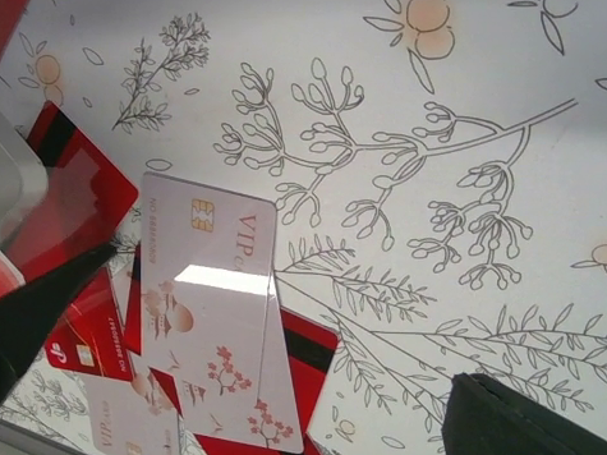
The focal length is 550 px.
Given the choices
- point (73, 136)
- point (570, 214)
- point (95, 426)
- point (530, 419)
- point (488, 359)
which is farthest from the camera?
point (95, 426)

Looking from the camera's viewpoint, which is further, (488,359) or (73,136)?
(73,136)

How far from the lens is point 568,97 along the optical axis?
14.3 centimetres

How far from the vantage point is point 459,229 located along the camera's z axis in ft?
0.54

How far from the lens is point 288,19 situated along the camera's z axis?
0.16 metres

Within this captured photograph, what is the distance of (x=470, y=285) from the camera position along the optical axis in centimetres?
17.0

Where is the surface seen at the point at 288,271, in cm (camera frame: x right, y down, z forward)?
(-0.6, 1.5, 19.1)

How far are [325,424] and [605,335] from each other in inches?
3.86

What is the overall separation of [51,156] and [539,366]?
18.8 centimetres

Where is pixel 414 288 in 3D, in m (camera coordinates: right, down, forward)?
(0.033, 0.018, 0.177)

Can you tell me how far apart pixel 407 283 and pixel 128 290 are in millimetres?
114

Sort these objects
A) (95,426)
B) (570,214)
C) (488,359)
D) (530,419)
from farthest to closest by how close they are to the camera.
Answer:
(95,426)
(488,359)
(570,214)
(530,419)

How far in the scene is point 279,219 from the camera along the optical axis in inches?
7.27

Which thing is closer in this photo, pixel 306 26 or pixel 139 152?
pixel 306 26

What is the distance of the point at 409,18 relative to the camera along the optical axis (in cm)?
14.7

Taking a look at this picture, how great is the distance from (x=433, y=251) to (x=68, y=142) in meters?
0.14

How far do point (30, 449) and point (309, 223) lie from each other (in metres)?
0.24

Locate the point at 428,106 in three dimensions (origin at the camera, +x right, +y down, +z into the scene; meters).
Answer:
(0.033, -0.033, 0.154)

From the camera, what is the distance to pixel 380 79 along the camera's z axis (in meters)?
0.16

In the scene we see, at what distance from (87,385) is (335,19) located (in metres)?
0.21

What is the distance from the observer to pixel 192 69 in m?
0.17

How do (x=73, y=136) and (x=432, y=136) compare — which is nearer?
(x=432, y=136)

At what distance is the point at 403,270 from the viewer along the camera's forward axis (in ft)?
0.58
